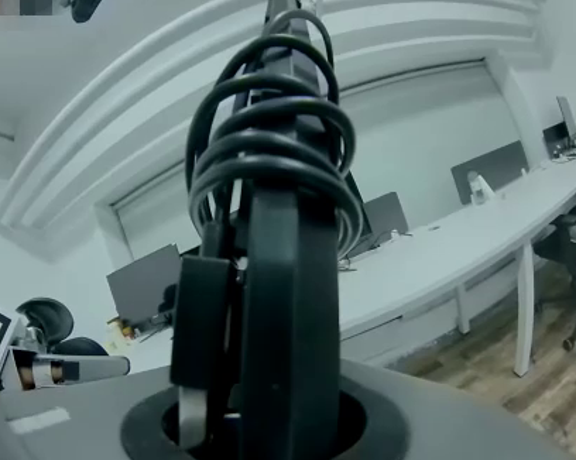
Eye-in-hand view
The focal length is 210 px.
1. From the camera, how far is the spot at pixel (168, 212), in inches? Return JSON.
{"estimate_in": 56.3}
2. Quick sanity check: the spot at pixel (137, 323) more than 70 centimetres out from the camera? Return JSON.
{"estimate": true}
